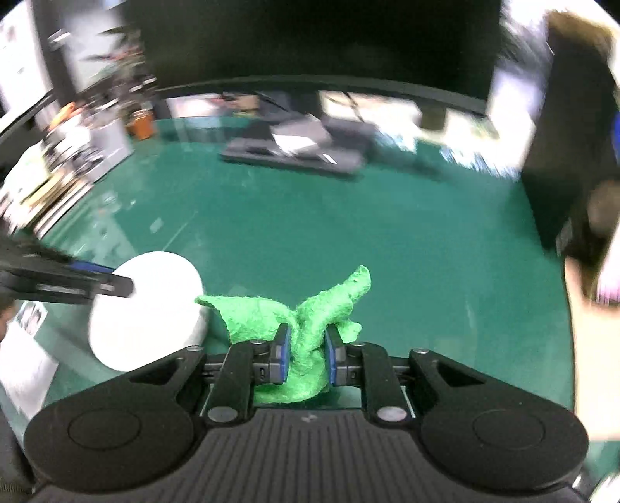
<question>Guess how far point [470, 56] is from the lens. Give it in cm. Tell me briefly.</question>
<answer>Point [470, 56] lies at roughly 20.7 cm from the camera.</answer>
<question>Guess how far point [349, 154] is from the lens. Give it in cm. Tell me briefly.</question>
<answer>Point [349, 154] lies at roughly 36.1 cm from the camera.</answer>
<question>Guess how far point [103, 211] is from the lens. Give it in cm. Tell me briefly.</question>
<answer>Point [103, 211] lies at roughly 36.6 cm from the camera.</answer>
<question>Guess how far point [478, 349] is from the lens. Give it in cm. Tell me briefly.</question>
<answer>Point [478, 349] lies at roughly 19.5 cm from the camera.</answer>
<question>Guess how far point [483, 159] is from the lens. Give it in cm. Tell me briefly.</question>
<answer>Point [483, 159] lies at roughly 37.4 cm from the camera.</answer>
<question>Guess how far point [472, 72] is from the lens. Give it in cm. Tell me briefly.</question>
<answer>Point [472, 72] lies at roughly 22.0 cm from the camera.</answer>
